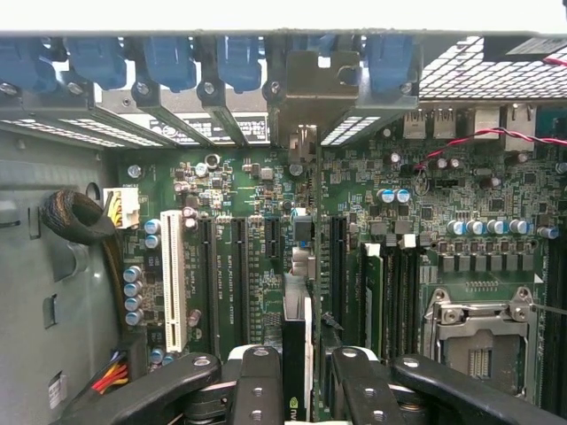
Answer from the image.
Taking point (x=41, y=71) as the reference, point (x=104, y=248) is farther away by 11.1 centimeters.
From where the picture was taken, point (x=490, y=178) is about 21.5 centimeters away.
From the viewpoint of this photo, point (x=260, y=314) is 22.4 centimeters away.
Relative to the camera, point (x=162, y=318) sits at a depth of 22.2 centimeters.
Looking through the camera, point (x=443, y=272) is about 22.5 centimeters away.
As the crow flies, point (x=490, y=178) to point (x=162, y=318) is 22.4 centimeters.
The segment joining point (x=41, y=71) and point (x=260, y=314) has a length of 17.3 centimeters.
